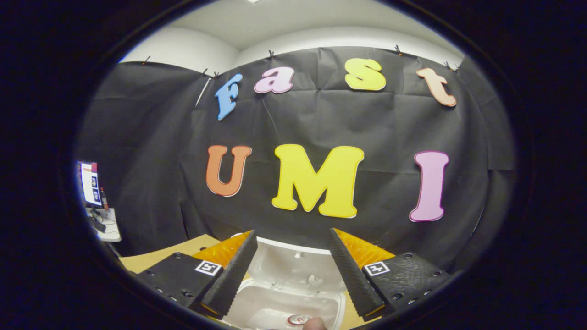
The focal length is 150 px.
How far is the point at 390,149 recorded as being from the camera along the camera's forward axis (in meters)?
0.450

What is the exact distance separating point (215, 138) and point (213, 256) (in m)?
0.856

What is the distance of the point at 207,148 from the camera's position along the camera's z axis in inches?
30.85

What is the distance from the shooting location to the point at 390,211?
0.430 meters

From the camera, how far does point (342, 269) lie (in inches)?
3.35

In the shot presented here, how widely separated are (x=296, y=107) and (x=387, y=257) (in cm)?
65.0

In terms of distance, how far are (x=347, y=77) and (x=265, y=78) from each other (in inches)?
18.00

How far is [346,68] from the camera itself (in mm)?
506

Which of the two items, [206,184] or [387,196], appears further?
[206,184]

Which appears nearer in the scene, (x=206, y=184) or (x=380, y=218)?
(x=380, y=218)

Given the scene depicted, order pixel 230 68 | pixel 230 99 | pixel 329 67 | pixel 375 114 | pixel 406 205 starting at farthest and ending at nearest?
pixel 230 68
pixel 230 99
pixel 329 67
pixel 375 114
pixel 406 205

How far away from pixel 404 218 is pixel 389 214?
0.235ft

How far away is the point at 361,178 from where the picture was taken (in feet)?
1.594

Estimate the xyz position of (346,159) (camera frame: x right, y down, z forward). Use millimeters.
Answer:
(182, -44, 509)

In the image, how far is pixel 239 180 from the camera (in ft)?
2.229

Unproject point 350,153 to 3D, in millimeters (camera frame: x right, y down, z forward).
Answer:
(199, -69, 503)

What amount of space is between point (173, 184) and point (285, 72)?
42.98 inches

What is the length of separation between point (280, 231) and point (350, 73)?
0.880 m

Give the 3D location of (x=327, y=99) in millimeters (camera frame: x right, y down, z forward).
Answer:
(134, -343, 544)

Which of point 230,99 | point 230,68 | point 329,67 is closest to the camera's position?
point 329,67

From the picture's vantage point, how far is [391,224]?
0.423 metres

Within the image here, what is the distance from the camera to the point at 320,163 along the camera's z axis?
543 millimetres

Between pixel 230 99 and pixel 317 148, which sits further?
pixel 230 99
